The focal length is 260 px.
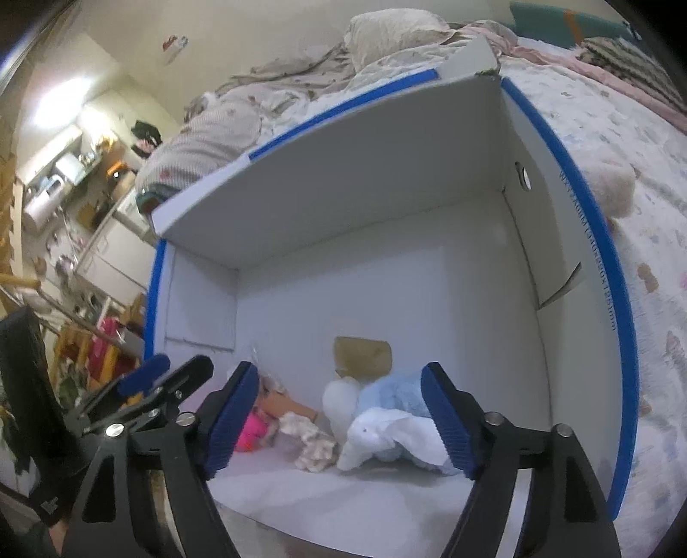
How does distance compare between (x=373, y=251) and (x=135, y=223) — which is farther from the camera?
(x=135, y=223)

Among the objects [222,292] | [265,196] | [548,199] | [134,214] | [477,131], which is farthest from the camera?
[134,214]

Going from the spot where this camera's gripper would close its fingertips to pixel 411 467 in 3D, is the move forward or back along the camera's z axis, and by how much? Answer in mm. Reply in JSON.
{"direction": "forward", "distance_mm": 31}

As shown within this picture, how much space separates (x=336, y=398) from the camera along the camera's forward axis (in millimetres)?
182

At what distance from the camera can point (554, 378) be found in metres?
0.133

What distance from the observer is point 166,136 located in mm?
2319

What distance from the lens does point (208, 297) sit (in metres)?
0.286

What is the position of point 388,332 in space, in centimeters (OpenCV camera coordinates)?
(3.9, 2.9, 21.5)

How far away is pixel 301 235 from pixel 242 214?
0.066 meters

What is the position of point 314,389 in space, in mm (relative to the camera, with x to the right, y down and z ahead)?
(-25, 85, 235)

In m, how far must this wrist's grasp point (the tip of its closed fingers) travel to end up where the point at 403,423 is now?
0.054

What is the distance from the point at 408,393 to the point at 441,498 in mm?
74

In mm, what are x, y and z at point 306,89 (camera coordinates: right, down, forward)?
(-152, -911, 888)

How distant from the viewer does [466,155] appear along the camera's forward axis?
0.516 feet

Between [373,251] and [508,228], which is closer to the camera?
[508,228]

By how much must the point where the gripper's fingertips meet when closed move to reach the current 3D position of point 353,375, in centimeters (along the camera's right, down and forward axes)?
(0.8, 2.8, 8.2)

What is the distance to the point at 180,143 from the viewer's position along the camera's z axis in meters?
0.494

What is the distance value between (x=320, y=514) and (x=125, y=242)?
9.467 feet

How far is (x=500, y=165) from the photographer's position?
15.9 cm

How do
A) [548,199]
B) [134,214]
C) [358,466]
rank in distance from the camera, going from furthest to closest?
[134,214]
[358,466]
[548,199]

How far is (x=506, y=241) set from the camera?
182mm

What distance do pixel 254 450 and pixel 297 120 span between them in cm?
93.1

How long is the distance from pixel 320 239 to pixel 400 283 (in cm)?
10.1

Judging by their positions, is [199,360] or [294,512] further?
[199,360]

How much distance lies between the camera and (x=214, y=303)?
292 mm

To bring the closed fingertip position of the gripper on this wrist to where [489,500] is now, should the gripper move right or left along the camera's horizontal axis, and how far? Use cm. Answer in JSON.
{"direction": "right", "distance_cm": 3.4}

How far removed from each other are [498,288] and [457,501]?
15.3 cm
